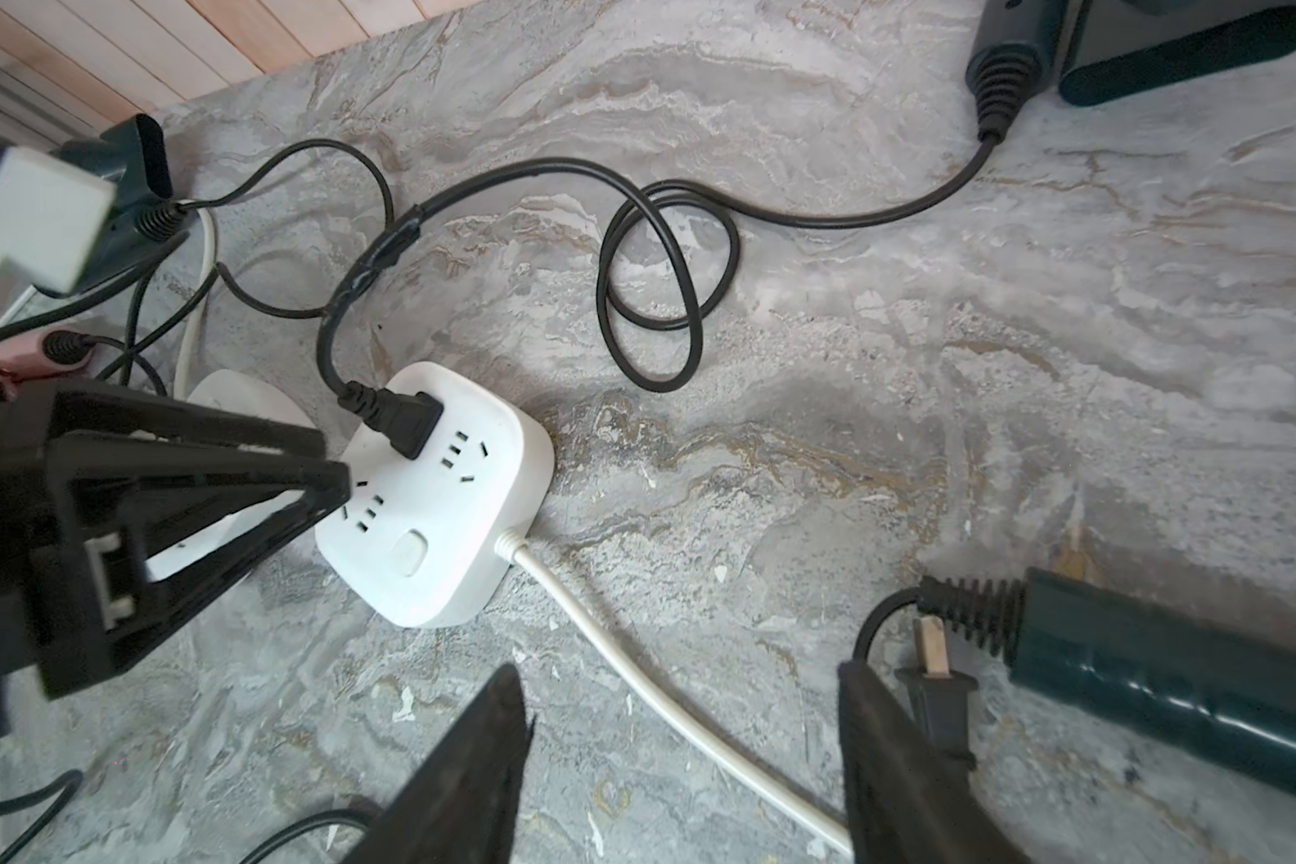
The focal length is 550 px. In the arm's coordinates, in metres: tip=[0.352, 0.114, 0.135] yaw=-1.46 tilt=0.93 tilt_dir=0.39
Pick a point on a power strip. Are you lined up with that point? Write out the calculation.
Power strip: pixel (408, 541)
Spot straight below the gripper: (801, 668)
Offset right in the picture: about -0.162 m
Offset up in the picture: about 0.044 m
Picture right, in the arm's axes = (cos(yaw), sin(yaw)) = (cos(-1.46), sin(-1.46)) = (0.111, -0.994)
Picture up, in the arm's axes = (-sin(yaw), cos(yaw)) = (0.994, 0.111)
Move = offset right * picture right + offset up * picture up = -0.162 * (0.111, -0.994) + 0.044 * (0.994, 0.111) = (0.026, 0.166) m
Goal = tip + move = (0.352, 0.114) + (0.026, 0.166) = (0.378, 0.280) m
Distance to move = sqrt(0.026^2 + 0.166^2) = 0.168 m
Lined up (within 0.02 m)? 0.168 >= 0.02, so no
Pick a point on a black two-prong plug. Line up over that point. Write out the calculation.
Black two-prong plug: pixel (938, 687)
Spot straight below the gripper: (801, 668)
Offset right in the picture: about 0.045 m
Offset up in the picture: about -0.003 m
Picture right, in the arm's axes = (cos(yaw), sin(yaw)) = (cos(-1.46), sin(-1.46)) = (0.111, -0.994)
Picture up, in the arm's axes = (-sin(yaw), cos(yaw)) = (0.994, 0.111)
Move = offset right * picture right + offset up * picture up = 0.045 * (0.111, -0.994) + (-0.003) * (0.994, 0.111) = (0.002, -0.045) m
Goal = tip + move = (0.352, 0.114) + (0.002, -0.045) = (0.354, 0.069) m
Distance to move = sqrt(0.002^2 + (-0.045)^2) = 0.045 m
Lined up before the move (within 0.02 m)? 0.045 >= 0.02, so no
